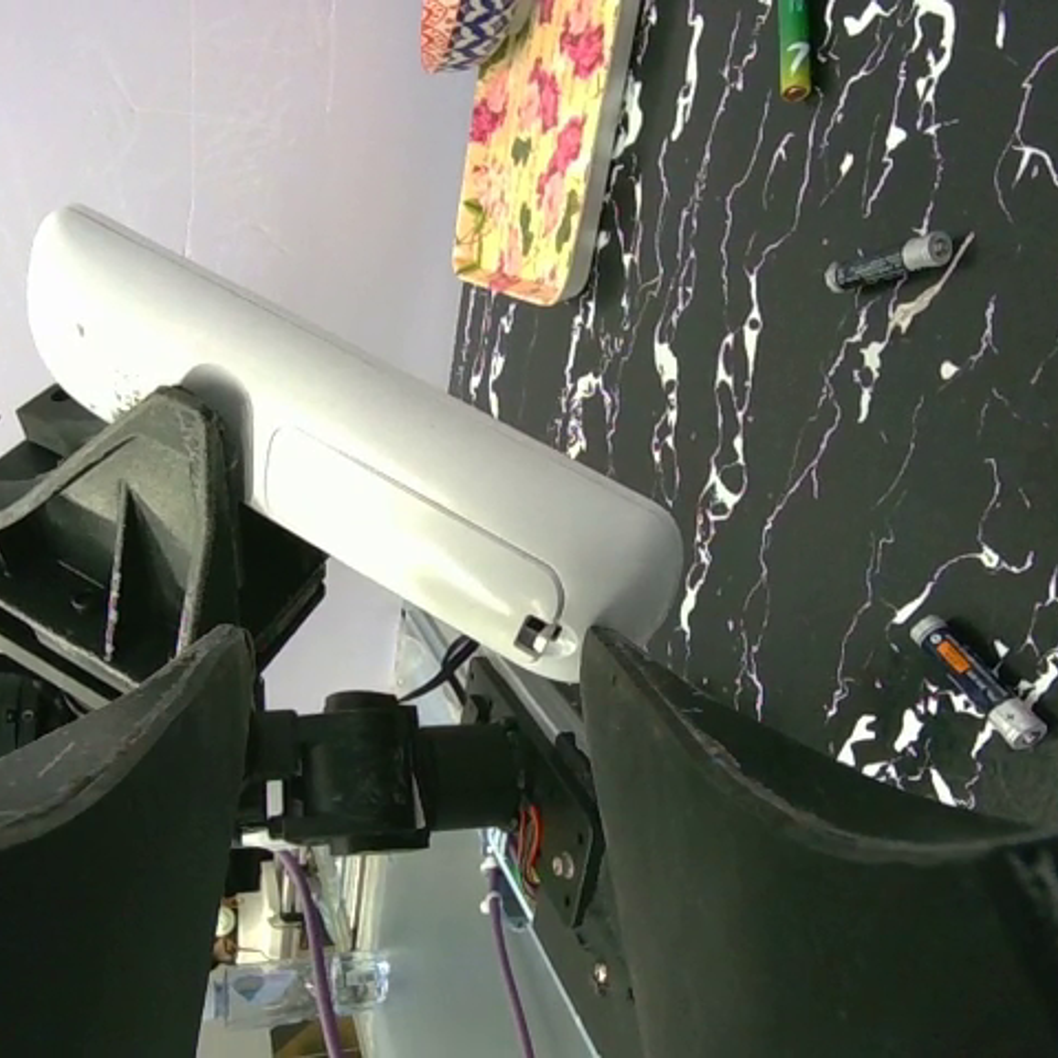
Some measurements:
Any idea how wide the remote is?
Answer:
3.7 cm
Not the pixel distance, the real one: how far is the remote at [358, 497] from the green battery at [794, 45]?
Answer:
27.6 cm
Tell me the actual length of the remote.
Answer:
13.9 cm
